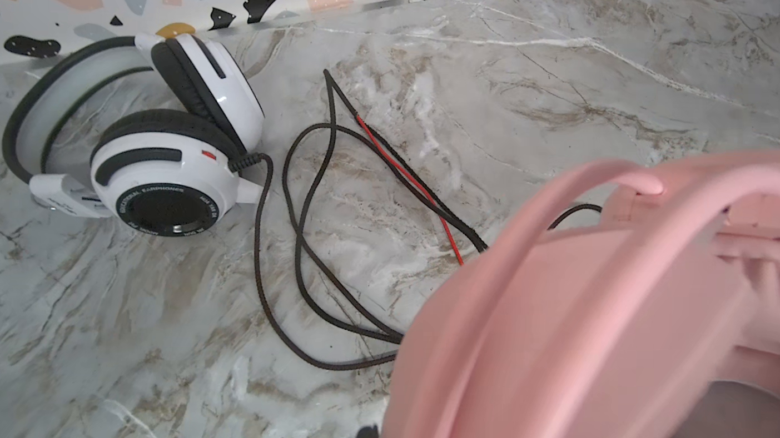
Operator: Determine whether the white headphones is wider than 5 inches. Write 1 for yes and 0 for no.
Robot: 1
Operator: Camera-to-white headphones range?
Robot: 10.1 inches
